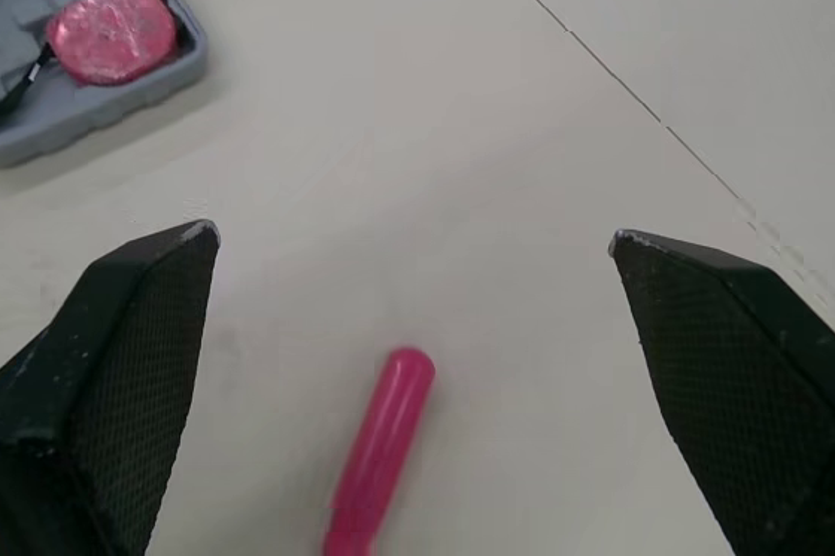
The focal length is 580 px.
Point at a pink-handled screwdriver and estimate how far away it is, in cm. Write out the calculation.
Location: (382, 443)
Opposite edges: (352, 445), (403, 464)
Apparent size = √((403 − 352)² + (464 − 445)²) = 54 px
Actual size ≈ 2.0 cm
Depth = focal length × actual size / apparent size = 580 × 2.0 / 54 = 21.5 cm
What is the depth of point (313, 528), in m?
0.213
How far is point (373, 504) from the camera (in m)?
0.203
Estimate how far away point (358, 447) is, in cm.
21.4
